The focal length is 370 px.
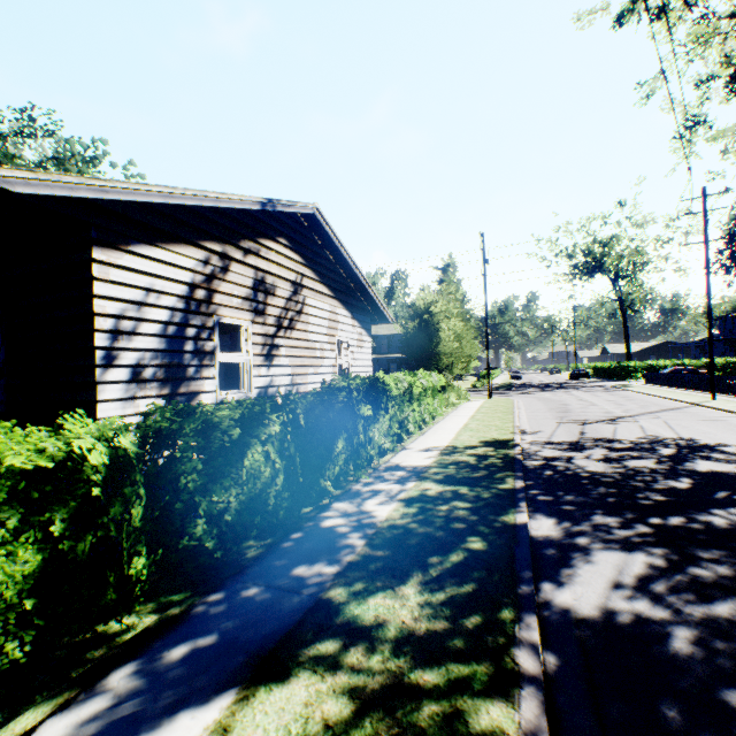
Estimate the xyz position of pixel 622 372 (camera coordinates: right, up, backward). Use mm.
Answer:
(32554, -514, -47031)

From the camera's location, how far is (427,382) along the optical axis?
46.8 ft

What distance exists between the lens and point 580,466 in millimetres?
8781

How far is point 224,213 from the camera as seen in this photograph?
7.16 meters

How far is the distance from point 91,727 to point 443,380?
16.3 metres

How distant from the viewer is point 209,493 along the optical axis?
4.52 m

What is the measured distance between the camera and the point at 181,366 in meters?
6.08

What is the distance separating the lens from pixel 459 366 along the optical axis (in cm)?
1861

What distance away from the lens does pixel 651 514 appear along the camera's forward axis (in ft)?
19.2

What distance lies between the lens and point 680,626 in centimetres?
339

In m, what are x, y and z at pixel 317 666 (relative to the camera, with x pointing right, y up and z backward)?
(-0.40, -2.39, -2.95)

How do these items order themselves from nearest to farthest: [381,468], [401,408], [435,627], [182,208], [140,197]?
[435,627], [140,197], [182,208], [381,468], [401,408]

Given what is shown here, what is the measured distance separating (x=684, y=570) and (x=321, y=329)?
8.81 metres

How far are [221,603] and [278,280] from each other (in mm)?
6720

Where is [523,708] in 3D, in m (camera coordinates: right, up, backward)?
(1.07, -2.33, -2.52)

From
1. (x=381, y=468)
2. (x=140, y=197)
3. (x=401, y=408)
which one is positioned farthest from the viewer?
(x=401, y=408)

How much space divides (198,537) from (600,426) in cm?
1471

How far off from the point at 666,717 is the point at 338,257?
36.0 feet

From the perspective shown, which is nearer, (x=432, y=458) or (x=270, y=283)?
(x=270, y=283)

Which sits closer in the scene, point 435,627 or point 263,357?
point 435,627

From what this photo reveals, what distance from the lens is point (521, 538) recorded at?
4984 millimetres

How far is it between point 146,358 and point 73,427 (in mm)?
1982

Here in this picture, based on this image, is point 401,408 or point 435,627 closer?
point 435,627
